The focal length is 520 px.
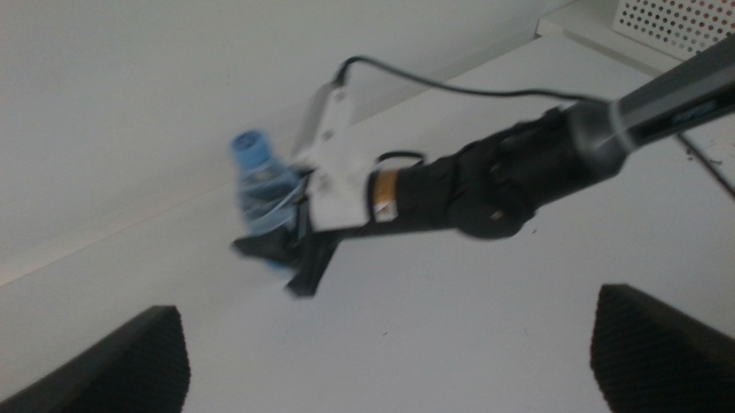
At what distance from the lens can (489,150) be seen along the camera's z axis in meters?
0.37

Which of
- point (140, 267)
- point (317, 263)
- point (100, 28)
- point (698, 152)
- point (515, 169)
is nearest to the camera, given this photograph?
point (515, 169)

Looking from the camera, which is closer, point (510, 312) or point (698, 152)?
point (510, 312)

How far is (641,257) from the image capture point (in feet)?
1.91

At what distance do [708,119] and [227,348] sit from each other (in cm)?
44.0

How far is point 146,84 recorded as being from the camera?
23.00 inches

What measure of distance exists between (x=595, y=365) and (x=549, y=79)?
29.05 inches

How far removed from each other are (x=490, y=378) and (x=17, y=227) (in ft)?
1.77

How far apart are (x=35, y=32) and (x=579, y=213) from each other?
60.6 cm

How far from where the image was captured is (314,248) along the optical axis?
448mm

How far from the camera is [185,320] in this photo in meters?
0.53

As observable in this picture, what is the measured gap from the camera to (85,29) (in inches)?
20.10

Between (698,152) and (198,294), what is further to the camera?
(698,152)

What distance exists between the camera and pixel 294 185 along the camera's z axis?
0.45 m

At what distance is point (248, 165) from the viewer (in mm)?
448

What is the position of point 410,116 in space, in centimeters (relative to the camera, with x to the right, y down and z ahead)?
(5.4, -13.4, 74.8)

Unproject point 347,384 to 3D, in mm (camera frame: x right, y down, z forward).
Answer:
(-24, 165, 488)

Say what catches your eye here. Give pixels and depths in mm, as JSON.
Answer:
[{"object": "bottle", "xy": [263, 188], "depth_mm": 454}]
